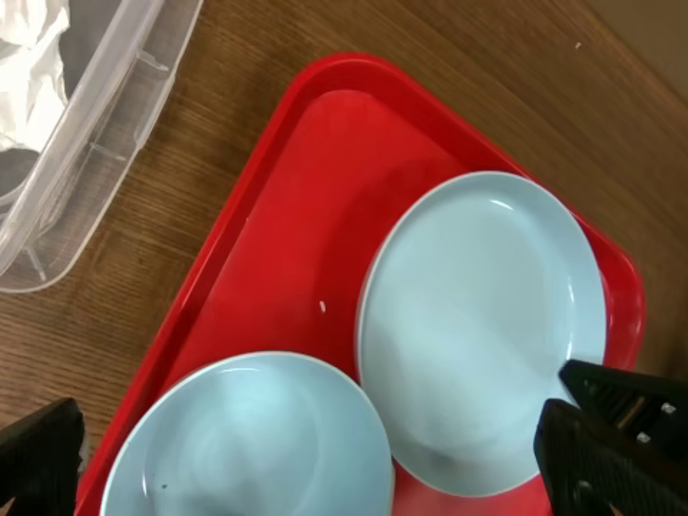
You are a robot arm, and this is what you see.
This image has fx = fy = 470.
To reach the bowl at (480,306), the hand has to go right.
The along-axis distance from the fingertips to the bowl at (480,306) works out to 18 centimeters.
